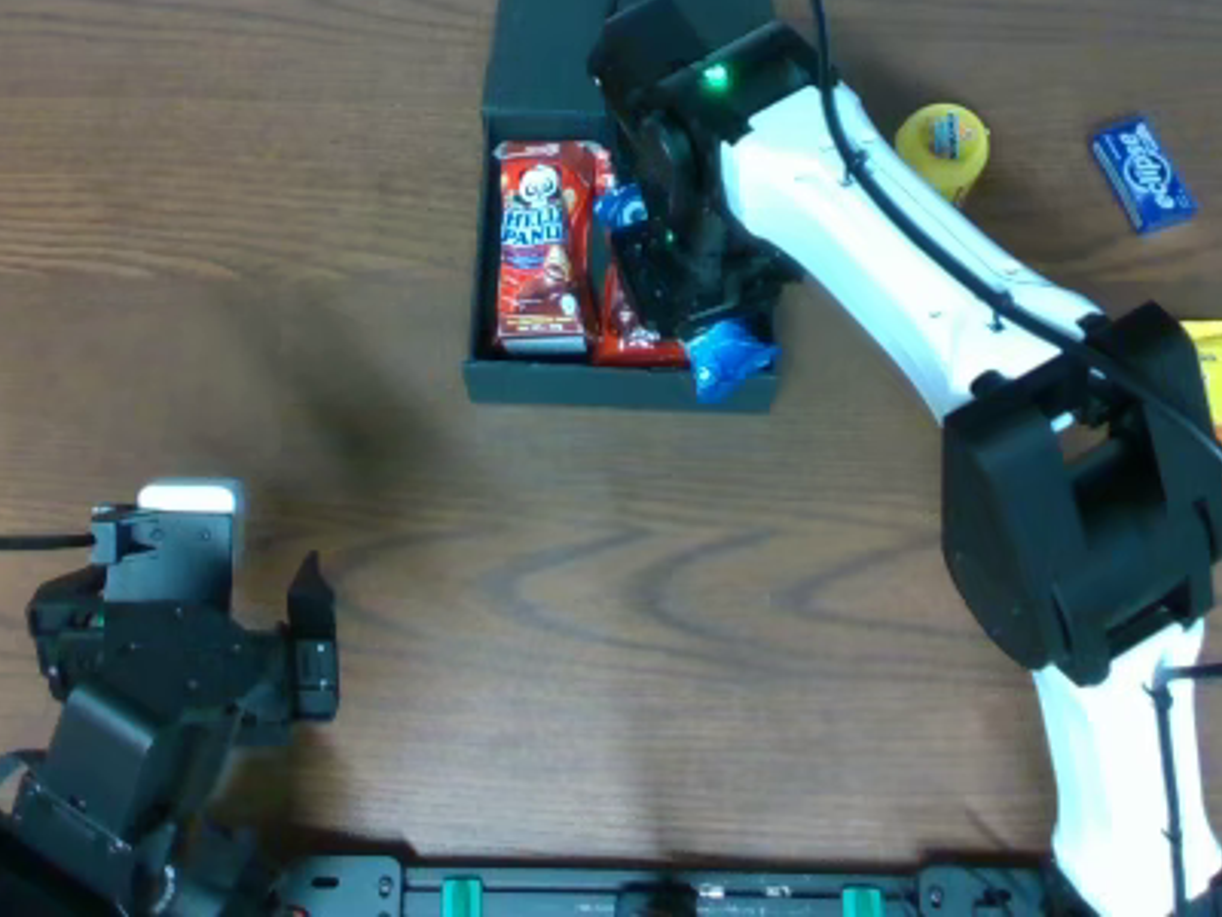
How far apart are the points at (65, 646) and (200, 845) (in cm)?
15.1
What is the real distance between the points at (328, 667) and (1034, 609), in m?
0.319
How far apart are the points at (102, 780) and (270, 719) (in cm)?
15.2
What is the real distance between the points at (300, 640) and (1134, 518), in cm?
36.5
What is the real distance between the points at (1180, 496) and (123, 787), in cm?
39.6
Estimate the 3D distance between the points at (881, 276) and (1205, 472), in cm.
14.0
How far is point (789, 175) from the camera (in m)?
0.590
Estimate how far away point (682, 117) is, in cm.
63.5
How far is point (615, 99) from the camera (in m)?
0.734
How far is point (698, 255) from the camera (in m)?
0.746
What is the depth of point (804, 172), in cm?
58.8
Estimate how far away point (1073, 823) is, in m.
0.653
